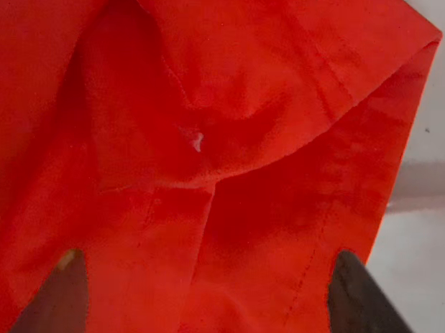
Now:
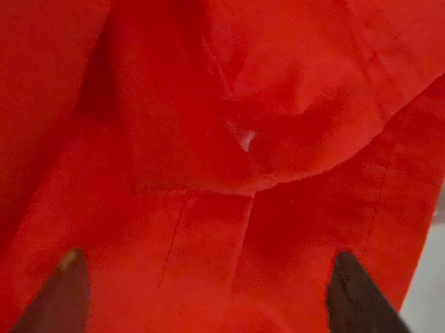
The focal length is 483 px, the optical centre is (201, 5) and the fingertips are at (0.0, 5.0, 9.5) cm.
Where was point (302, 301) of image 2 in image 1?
[260, 286]
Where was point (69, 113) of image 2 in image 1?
[47, 128]
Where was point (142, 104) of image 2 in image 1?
[108, 116]
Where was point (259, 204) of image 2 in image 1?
[218, 199]
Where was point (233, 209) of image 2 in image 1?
[194, 204]
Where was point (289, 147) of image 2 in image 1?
[235, 145]
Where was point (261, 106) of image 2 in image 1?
[214, 112]
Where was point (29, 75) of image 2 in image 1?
[13, 98]
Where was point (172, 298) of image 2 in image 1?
[144, 286]
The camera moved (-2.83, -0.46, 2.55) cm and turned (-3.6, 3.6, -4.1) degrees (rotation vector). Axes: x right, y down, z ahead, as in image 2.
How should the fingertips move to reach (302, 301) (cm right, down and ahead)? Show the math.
Same point in image 1: (260, 286)
Lens distortion: small
Without the rotation = (260, 286) rotated by (3.6, -3.6, 4.1) degrees = (210, 248)
Shift in x = 210 - 302 = -92 px
Pixels from centre = 210 - 201 = 9 px
Depth = (focal length * move right - pixels from centre * move ahead) / shift = (483 * (-2.83) - 9 * 2.55) / (-92) = (-1366.89 - 22.95) / (-92) = -1389.84 / (-92) = 15.1 cm
Right of the camera: about 3.2 cm
Down from the camera: about 8.7 cm
From the fingertips = (right, down, depth) - fingertips = (3.2, 8.7, 15.1) - (0.0, 5.0, 9.5) = (3.2, 3.7, 5.6) cm
Between the fingers? no
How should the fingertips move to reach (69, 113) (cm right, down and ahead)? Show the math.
Same point in image 1: (47, 128)
Lens distortion: small
Without the rotation = (47, 128) rotated by (3.6, -3.6, 4.1) degrees = (8, 86)
Shift in x = 8 - 69 = -61 px
Pixels from centre = 8 - 201 = -193 px
Depth = (focal length * move right - pixels from centre * move ahead) / shift = (483 * (-2.83) - (-193) * 2.55) / (-61) = (-1366.89 - (-492.15)) / (-61) = -874.74 / (-61) = 14.3 cm
Right of the camera: about -3.9 cm
Down from the camera: about 3.0 cm
From the fingertips = (right, down, depth) - fingertips = (-3.9, 3.0, 14.3) - (0.0, 5.0, 9.5) = (-3.9, -2.0, 4.8) cm
Between the fingers? no
